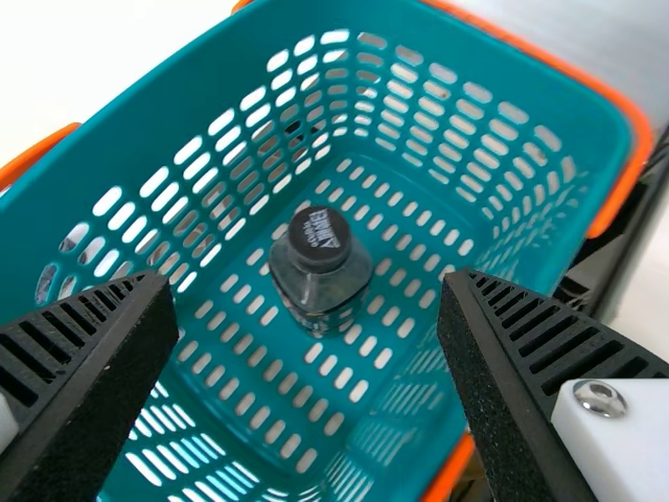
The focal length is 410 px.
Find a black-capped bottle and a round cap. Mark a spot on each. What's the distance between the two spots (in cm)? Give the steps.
Black-capped bottle: pixel (321, 269), depth ≈ 24.6 cm
Round cap: pixel (319, 234), depth ≈ 24.7 cm
Offset in the image plane ≈ 2.1 cm
Depth offset = 24.7 - 24.6 = 0.1 cm
Total distance = √(offset in the image plane² + depth offset²) = √(2.1² + 0.1²) = 2.1 cm
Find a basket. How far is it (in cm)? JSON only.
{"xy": [461, 152], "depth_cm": 39.0}
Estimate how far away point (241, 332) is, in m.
0.390
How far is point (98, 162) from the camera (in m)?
0.247
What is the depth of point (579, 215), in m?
0.214
